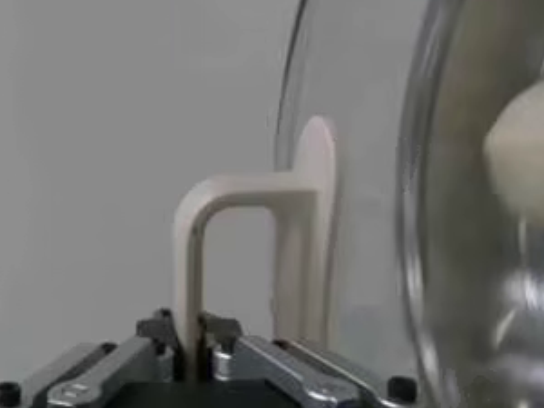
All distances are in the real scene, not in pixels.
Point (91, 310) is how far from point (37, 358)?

approximately 0.075 m

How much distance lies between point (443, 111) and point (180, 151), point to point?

approximately 0.248 m

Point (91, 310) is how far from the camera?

approximately 0.548 m

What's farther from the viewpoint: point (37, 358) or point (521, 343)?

point (37, 358)

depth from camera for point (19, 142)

approximately 0.505 m

